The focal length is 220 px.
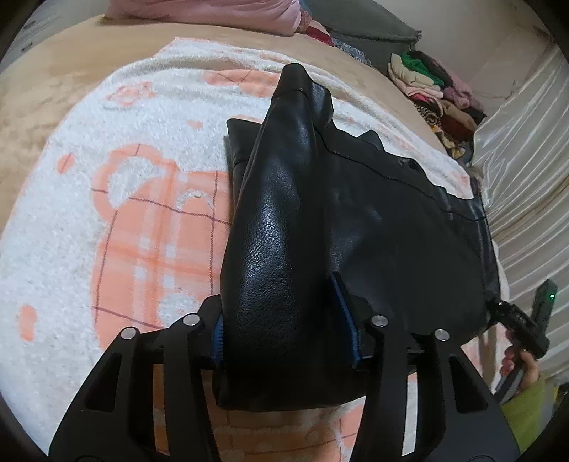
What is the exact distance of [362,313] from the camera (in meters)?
0.080

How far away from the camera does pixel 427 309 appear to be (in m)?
0.162

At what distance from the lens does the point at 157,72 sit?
0.210 meters

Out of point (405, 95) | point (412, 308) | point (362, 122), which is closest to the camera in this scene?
point (412, 308)

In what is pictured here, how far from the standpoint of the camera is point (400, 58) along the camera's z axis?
1.247 meters

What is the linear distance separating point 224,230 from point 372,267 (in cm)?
11.0

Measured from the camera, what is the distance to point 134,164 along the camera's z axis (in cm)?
14.2

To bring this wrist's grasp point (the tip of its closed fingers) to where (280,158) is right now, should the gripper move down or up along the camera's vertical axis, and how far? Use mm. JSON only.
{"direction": "up", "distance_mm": 75}

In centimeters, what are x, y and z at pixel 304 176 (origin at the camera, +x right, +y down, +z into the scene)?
(1.2, -3.0, 12.6)

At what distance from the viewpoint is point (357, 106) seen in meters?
0.413

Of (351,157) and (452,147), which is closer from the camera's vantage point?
(351,157)

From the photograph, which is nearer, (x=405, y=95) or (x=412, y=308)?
(x=412, y=308)

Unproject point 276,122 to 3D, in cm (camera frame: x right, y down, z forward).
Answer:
(-0.5, -6.9, 13.4)

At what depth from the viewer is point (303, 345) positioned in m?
0.093

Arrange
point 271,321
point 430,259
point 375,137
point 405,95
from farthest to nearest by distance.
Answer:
point 405,95
point 375,137
point 430,259
point 271,321

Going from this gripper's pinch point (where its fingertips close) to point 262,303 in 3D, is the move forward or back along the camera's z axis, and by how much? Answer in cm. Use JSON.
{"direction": "back", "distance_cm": 3.8}

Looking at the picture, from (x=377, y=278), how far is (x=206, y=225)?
0.421 feet

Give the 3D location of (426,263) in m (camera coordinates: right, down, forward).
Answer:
(0.142, 0.037, 0.185)

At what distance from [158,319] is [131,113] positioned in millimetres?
200

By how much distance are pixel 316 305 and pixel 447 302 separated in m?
0.184

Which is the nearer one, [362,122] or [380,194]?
[380,194]

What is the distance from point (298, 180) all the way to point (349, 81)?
68.5cm

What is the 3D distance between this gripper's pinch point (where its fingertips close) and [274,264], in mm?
35

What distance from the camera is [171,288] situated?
0.382 ft

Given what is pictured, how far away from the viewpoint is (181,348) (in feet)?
0.190

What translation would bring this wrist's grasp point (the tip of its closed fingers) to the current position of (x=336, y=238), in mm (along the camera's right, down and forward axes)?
(36, -27, 17)

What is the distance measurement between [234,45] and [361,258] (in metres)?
0.546
